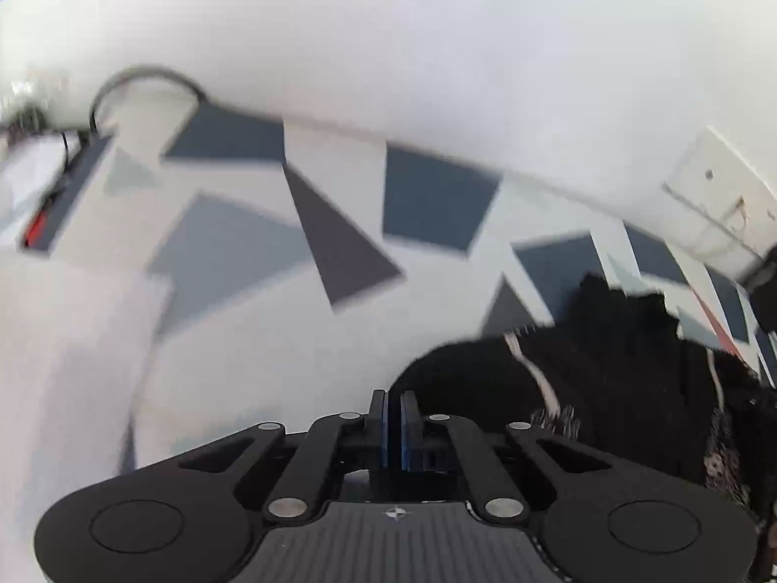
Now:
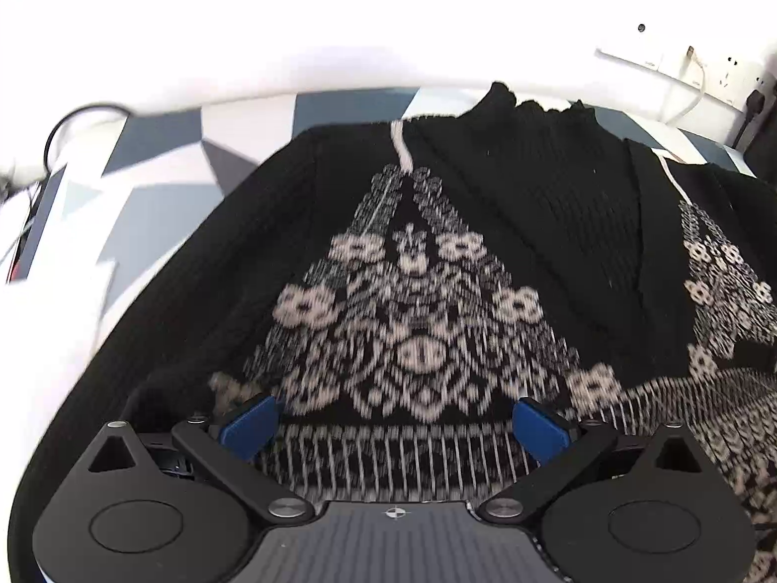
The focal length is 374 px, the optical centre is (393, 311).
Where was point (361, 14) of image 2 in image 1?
[476, 87]
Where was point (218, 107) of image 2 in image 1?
[303, 130]
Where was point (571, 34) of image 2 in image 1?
[648, 165]
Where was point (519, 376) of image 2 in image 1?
hidden
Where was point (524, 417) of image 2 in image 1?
hidden
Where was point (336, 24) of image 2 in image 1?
[450, 88]
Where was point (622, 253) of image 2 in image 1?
[644, 395]
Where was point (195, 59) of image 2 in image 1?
[294, 67]
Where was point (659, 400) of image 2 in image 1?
hidden
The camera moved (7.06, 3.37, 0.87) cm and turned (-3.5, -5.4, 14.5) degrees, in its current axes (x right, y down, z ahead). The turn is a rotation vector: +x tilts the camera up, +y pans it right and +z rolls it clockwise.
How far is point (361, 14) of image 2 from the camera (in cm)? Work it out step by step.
Same point in image 1: (476, 87)
Lens distortion: too large to triangulate
Depth: about 24.1 cm
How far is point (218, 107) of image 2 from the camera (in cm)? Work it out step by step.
Same point in image 1: (303, 130)
Lens distortion: too large to triangulate
Depth: about 28.2 cm
